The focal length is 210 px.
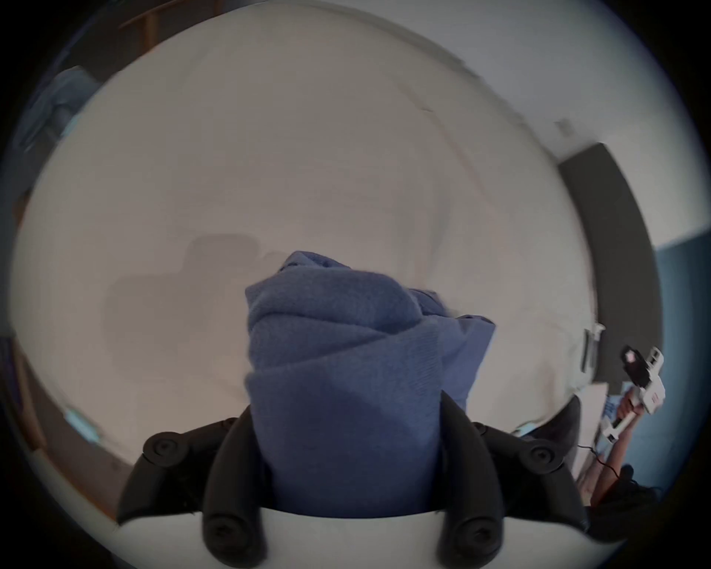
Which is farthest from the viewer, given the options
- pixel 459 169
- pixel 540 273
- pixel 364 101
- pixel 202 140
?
pixel 540 273

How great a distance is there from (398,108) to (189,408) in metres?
0.425

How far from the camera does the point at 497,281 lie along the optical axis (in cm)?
21.7

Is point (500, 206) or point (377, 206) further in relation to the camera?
point (500, 206)

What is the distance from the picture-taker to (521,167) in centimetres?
36.9

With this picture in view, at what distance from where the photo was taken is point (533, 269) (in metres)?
0.270

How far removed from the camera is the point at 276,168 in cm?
16.0

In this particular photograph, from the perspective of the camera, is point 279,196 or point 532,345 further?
point 532,345

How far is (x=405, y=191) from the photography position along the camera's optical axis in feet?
0.612

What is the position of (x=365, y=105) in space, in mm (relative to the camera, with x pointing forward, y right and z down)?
(195, 11, -218)

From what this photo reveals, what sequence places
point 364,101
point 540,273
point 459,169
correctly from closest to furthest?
1. point 364,101
2. point 459,169
3. point 540,273

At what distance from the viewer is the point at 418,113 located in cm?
23.3

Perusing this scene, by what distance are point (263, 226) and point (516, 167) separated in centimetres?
54.0

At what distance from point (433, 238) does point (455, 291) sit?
0.055 m

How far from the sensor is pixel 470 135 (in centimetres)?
28.3

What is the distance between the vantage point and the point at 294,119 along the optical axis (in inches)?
6.32

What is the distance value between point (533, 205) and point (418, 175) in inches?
14.31

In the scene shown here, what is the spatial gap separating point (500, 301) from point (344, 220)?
203mm

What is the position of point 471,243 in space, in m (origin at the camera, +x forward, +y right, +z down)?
(0.208, 0.128, -0.046)

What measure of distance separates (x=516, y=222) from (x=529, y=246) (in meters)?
0.049

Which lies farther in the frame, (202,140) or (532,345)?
(532,345)

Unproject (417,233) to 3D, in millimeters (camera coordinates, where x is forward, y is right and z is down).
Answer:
(182, 56, -46)

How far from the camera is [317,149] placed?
167mm
